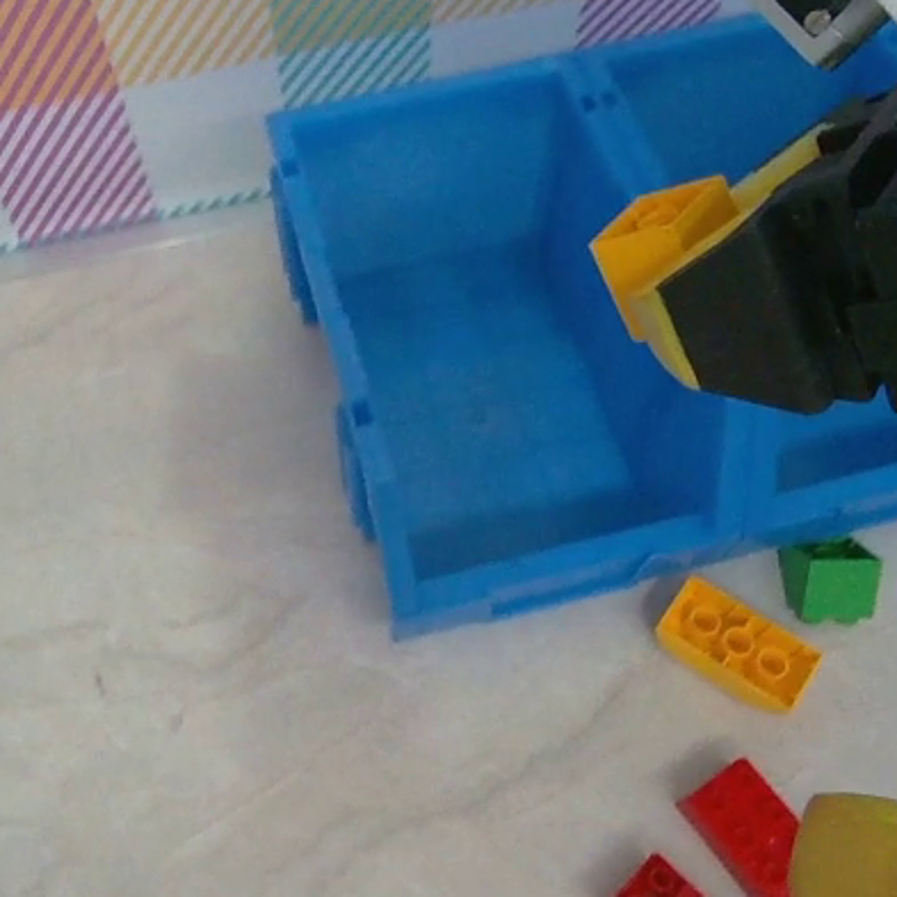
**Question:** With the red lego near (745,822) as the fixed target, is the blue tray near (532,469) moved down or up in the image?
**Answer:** down

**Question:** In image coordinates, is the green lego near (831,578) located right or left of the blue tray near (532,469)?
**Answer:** right

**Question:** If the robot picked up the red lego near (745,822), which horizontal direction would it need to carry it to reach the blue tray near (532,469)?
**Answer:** left

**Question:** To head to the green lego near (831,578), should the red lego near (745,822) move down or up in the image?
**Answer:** up

